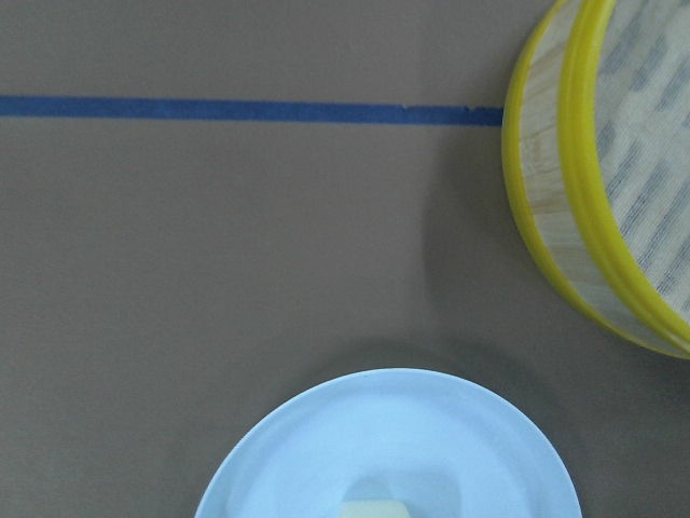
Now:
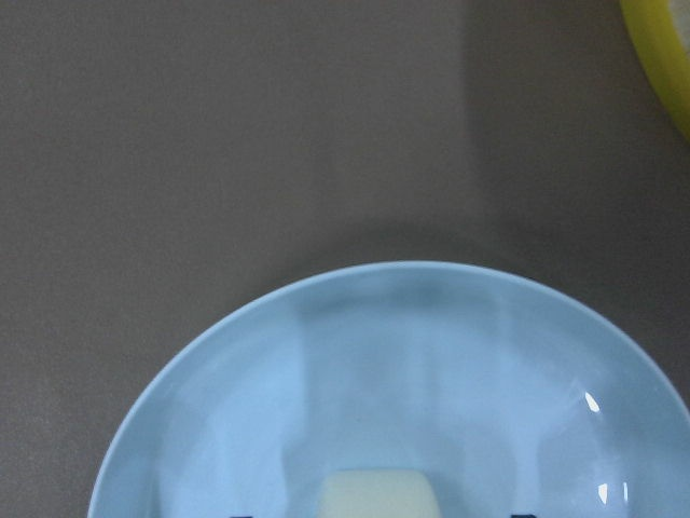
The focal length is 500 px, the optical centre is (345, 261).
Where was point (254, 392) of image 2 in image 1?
[294, 449]
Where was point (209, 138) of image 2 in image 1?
[271, 289]
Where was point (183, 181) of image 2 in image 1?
[254, 315]
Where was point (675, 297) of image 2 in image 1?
[557, 385]
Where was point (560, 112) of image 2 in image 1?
[481, 274]
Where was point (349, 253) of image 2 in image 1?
[355, 358]
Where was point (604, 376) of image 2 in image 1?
[512, 436]
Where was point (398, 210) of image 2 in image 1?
[385, 332]
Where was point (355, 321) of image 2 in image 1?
[359, 402]
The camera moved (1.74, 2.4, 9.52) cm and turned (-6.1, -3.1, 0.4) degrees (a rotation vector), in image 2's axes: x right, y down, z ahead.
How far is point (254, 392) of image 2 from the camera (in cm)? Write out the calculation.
Match in image 1: (294, 449)
Lens distortion: small
Corrected for the turn = (294, 449) rotated by (6.1, 3.1, -0.4) degrees = (324, 390)
Disparity in x = 324 - 254 = 70 px
Pixels from centre = 324 - 345 = -21 px
Depth = (focal length · move right - pixels from centre · move ahead) / disparity = (500 · 1.74 - (-21) · 9.52) / 70 = (870 - (-199.92)) / 70 = 1069.92 / 70 = 15.3 cm
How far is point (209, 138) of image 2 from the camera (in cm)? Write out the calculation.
Match in image 1: (271, 289)
Lens distortion: small
Corrected for the turn = (271, 289) rotated by (6.1, 3.1, -0.4) degrees = (299, 236)
Disparity in y = 236 - 138 = 98 px
Pixels from centre = 236 - 261 = -25 px
Depth = (focal length · move down - pixels from centre · move ahead) / disparity = (500 · 2.4 - (-25) · 9.52) / 98 = (1200 - (-238)) / 98 = 1438 / 98 = 14.7 cm
